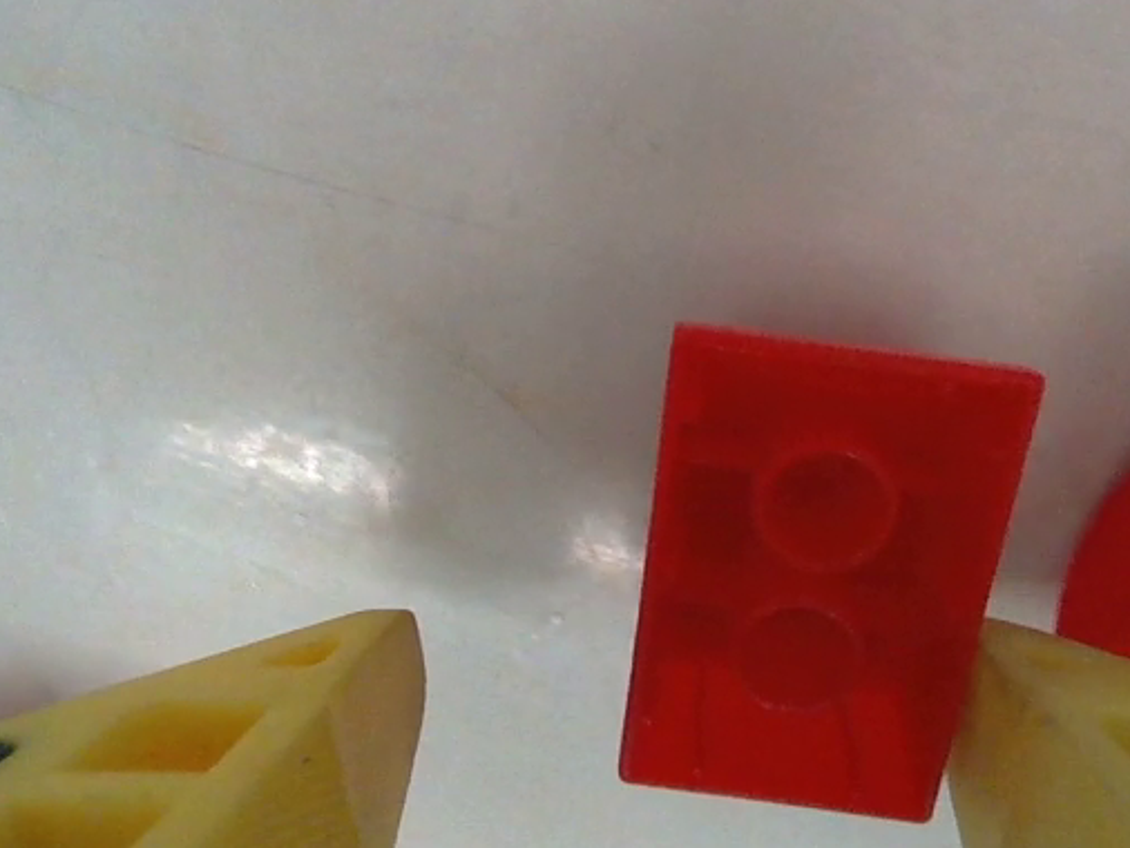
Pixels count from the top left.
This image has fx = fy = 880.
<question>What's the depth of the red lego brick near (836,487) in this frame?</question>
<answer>79 millimetres</answer>
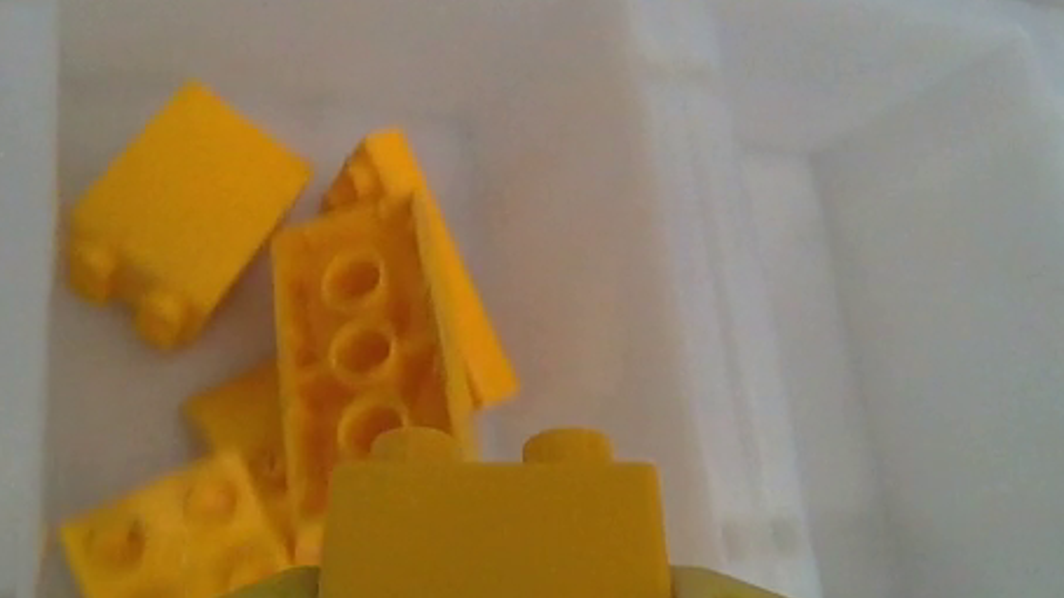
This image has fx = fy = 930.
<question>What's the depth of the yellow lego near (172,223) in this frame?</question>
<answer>174 millimetres</answer>
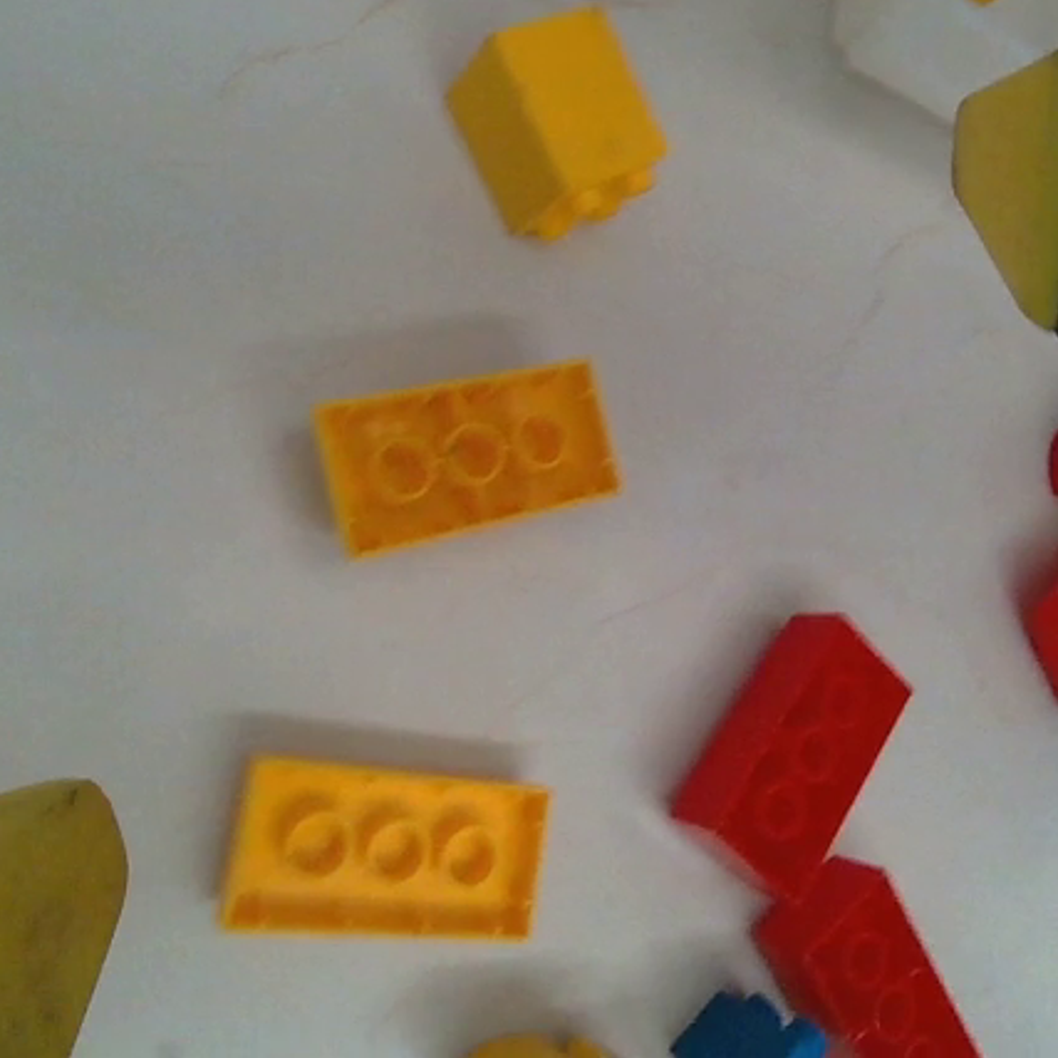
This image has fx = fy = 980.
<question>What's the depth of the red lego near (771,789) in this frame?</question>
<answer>229 millimetres</answer>
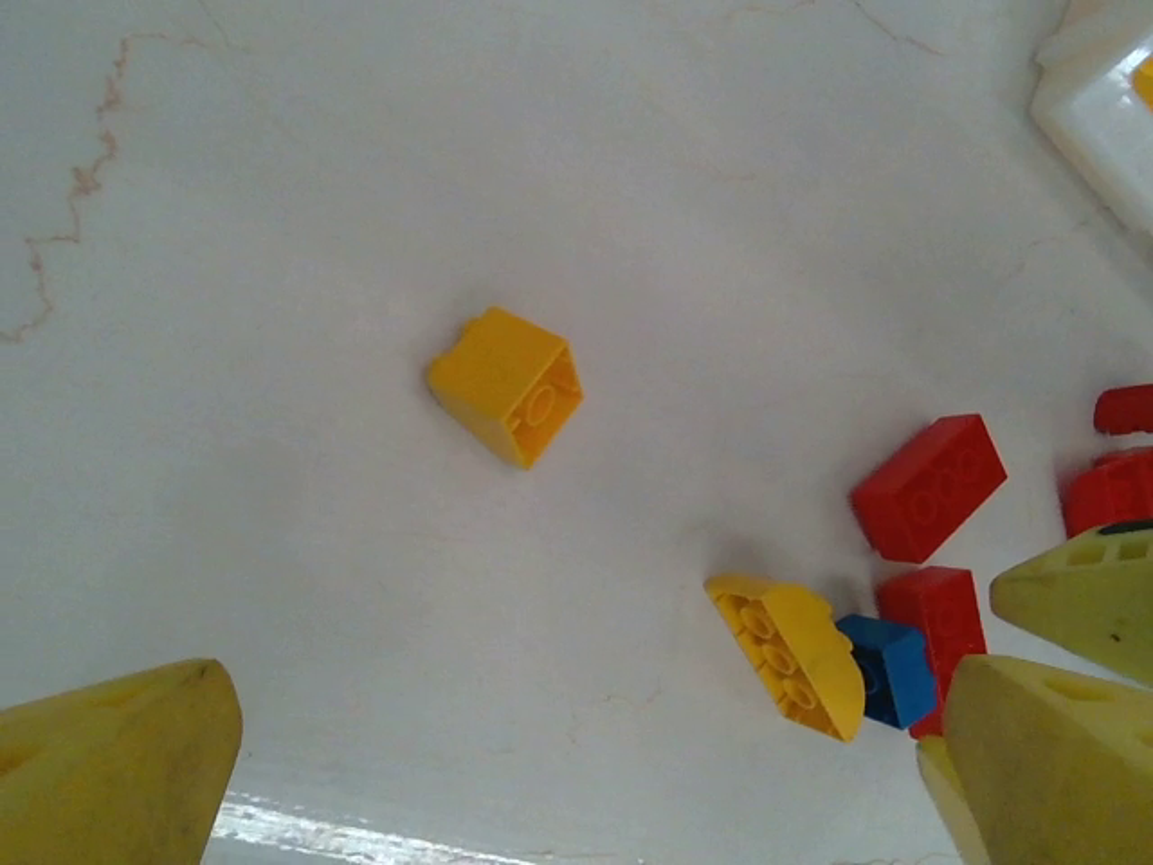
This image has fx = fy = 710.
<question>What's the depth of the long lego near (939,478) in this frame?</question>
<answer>277 millimetres</answer>
